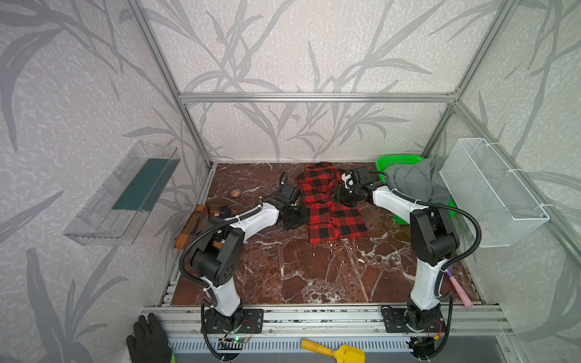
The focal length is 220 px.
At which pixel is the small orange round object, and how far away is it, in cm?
(235, 193), 110.6 cm
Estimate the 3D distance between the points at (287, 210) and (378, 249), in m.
0.464
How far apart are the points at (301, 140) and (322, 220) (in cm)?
46.6
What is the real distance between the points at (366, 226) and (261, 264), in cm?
47.8
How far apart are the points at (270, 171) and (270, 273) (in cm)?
54.7
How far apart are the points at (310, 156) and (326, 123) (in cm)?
23.3
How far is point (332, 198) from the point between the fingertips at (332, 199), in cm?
7.9
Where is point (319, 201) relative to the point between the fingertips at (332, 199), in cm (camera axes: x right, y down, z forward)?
-5.2, 1.5, 6.0
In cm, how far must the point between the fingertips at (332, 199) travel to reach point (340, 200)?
10.2
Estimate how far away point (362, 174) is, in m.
0.799
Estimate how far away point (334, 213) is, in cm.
98.2
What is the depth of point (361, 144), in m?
1.211
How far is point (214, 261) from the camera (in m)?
0.482
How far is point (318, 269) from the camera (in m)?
0.877
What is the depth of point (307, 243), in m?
0.940
